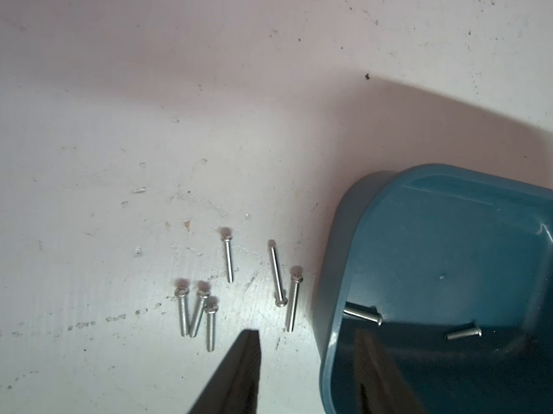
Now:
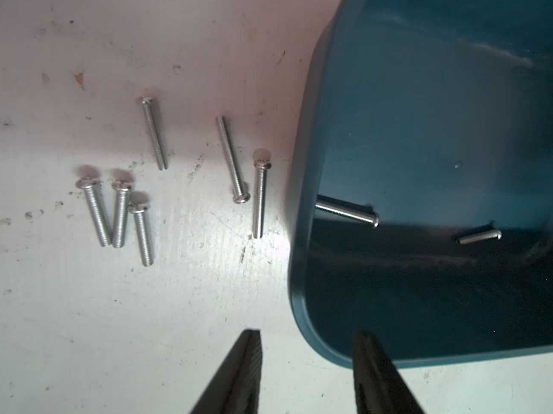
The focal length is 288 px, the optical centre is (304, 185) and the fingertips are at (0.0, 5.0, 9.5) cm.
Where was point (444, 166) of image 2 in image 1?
[434, 278]
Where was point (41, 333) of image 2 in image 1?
[126, 401]
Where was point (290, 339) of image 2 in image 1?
out of view
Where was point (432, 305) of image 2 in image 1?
[425, 394]
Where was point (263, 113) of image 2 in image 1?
[300, 242]
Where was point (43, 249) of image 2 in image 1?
[141, 336]
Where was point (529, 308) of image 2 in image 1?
[507, 400]
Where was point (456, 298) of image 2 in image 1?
[445, 388]
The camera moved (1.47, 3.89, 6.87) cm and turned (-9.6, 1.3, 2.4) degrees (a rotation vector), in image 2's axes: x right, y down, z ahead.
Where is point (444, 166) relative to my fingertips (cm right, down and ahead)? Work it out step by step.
In image 1: (434, 278)
Lens distortion: small, but non-square pixels can throw off triangulation
Depth by eye ~ 18.5 cm
Right of the camera = (x - centre x) * depth / focal length = (444 - 304) * 18.5 / 288 = 9.0 cm
Down from the camera = (y - centre y) * depth / focal length = (166 - 185) * 18.5 / 288 = -1.2 cm
From the fingertips = (right, down, depth) - fingertips = (9.0, -1.2, 18.5) - (0.0, 5.0, 9.5) = (9.0, -6.2, 9.0) cm
Would closing now pinch that exact spot? no
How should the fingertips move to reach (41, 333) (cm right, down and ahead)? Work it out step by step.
In image 1: (126, 401)
Lens distortion: small
Corrected for the turn = (126, 401) rotated by (9.6, -1.3, -2.4) degrees = (143, 342)
Shift in x = 143 - 41 = 102 px
Pixels from centre = 143 - 304 = -161 px
Depth = (focal length * move right - pixels from centre * move ahead) / shift = (288 * 1.47 - (-161) * 6.87) / 102 = (423.36 - (-1106.07)) / 102 = 1529.43 / 102 = 15.0 cm
Right of the camera ~ -13.8 cm
Down from the camera ~ 7.3 cm
From the fingertips = (right, down, depth) - fingertips = (-13.8, 7.3, 15.0) - (0.0, 5.0, 9.5) = (-13.8, 2.3, 5.5) cm
Would closing now pinch that exact spot? no
